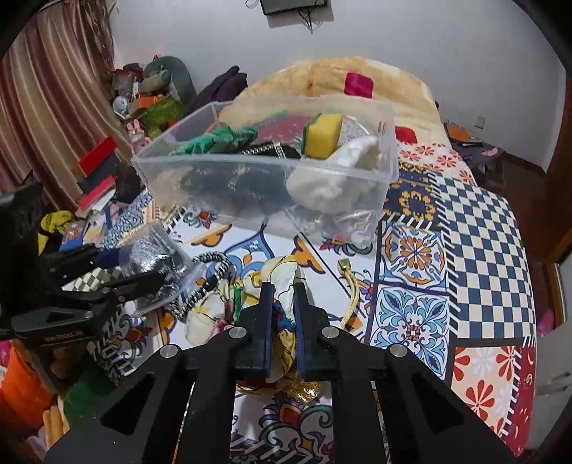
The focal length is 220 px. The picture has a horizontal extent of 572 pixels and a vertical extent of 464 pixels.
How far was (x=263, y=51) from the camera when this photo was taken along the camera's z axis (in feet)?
3.601

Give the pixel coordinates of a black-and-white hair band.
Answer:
(200, 292)

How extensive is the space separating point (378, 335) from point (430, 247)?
94mm

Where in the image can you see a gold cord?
(356, 292)

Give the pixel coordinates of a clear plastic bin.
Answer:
(386, 178)

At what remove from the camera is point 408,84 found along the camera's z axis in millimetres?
478

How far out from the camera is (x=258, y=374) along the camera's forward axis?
6.5 cm

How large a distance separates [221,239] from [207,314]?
0.092m

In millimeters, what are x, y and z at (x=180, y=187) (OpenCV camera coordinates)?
(-101, -50, 205)

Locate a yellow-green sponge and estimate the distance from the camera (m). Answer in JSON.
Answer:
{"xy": [321, 134], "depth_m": 0.192}

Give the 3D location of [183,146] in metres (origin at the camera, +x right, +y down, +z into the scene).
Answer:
(-0.105, -0.099, 0.211)

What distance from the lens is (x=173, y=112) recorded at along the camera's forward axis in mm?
1360

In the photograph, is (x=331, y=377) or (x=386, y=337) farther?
(x=386, y=337)

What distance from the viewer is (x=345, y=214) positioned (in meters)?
0.152

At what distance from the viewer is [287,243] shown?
0.616 feet

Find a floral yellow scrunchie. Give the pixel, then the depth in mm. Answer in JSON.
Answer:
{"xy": [282, 276], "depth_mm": 127}

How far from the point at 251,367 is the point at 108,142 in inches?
53.34

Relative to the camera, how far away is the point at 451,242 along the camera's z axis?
159mm

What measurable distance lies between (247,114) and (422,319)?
323mm

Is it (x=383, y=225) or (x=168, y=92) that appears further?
(x=168, y=92)

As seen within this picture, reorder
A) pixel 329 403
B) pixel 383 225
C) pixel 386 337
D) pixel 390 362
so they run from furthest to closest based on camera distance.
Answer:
pixel 383 225
pixel 386 337
pixel 329 403
pixel 390 362

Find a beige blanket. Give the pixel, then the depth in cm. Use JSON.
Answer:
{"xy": [357, 71], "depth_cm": 49.8}

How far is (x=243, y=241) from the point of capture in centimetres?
19.6
